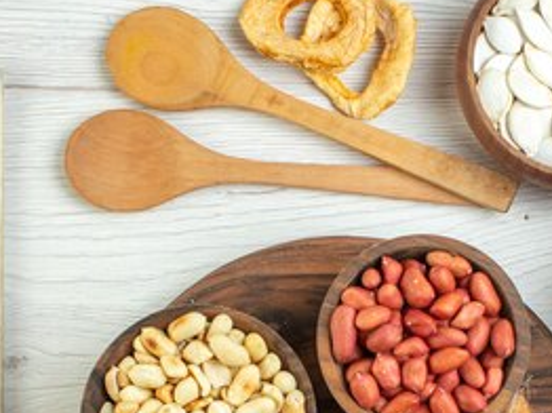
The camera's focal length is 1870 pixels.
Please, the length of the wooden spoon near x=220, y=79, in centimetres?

19.4 centimeters.

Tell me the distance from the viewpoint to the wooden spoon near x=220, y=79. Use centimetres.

84.1 centimeters.

